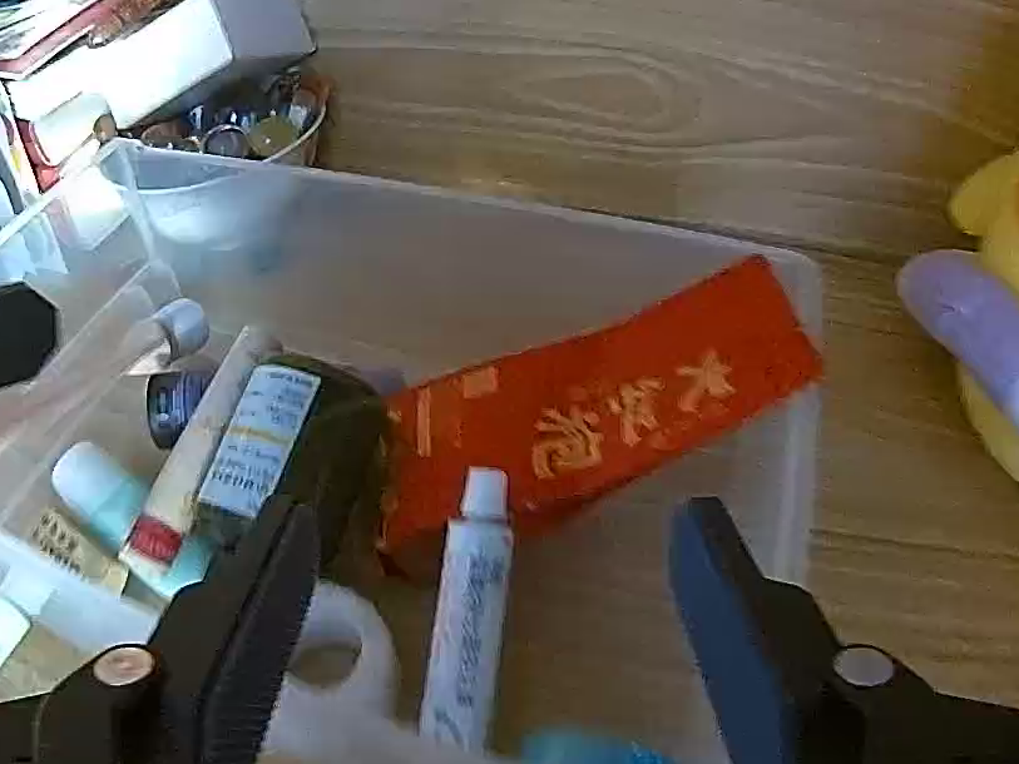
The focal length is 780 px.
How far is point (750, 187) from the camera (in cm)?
32.8
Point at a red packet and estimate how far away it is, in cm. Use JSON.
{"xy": [603, 396], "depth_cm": 20.6}
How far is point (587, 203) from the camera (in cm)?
35.9
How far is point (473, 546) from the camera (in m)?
0.179
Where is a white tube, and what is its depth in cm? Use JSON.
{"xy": [473, 621], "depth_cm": 17.2}
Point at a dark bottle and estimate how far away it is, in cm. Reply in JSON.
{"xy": [275, 435], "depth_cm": 19.7}
